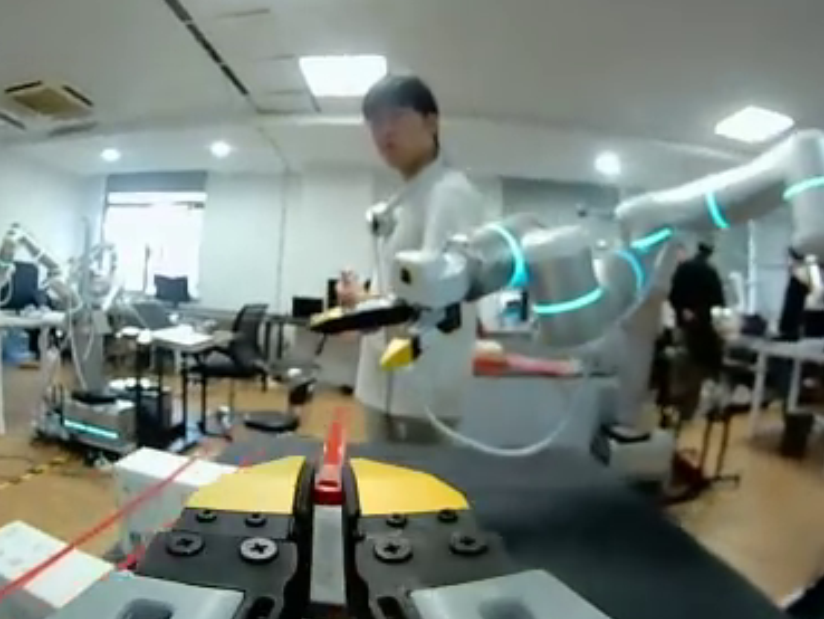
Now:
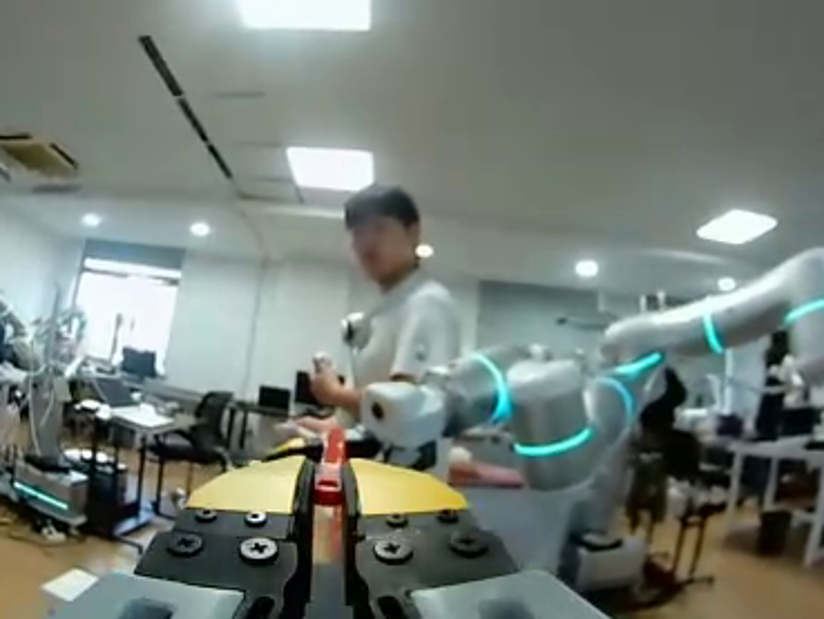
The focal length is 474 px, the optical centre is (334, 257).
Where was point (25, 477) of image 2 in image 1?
[73, 413]
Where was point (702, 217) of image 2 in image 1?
[717, 114]
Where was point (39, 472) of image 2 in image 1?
[86, 406]
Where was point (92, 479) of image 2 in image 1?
[139, 405]
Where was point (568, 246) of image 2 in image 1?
[585, 141]
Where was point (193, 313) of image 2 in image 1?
[221, 233]
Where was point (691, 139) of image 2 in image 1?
[701, 35]
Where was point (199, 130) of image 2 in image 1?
[211, 52]
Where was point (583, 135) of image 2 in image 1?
[593, 30]
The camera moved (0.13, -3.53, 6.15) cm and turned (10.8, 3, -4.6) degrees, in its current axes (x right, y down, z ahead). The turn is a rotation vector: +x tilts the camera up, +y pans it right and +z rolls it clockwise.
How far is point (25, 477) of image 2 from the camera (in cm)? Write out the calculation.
Same point in image 1: (73, 413)
Lens distortion: too large to triangulate
Estimated depth ≈ 203.3 cm
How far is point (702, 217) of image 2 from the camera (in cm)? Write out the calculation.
Same point in image 1: (717, 114)
Lens distortion: too large to triangulate
Estimated depth ≈ 326.1 cm
